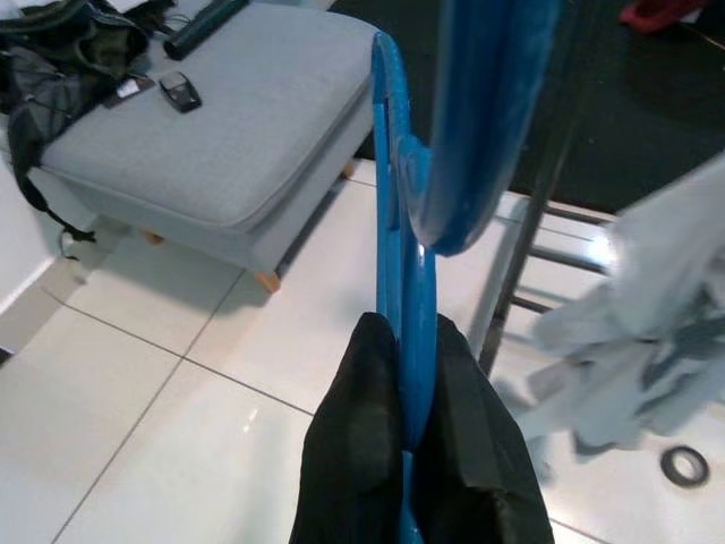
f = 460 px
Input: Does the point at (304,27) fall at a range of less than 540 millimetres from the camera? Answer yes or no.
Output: no
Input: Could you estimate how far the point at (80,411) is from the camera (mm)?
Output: Seen from the camera, the point at (80,411) lies at a depth of 834 millimetres.
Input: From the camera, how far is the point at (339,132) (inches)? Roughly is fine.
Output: Measured from the camera, the point at (339,132) is 32 inches away.
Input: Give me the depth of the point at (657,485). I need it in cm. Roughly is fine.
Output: The point at (657,485) appears at a camera distance of 69 centimetres.
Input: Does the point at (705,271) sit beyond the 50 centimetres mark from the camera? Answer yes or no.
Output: no
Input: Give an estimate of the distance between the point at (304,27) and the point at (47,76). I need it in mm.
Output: The Euclidean distance from the point at (304,27) to the point at (47,76) measures 434 millimetres.
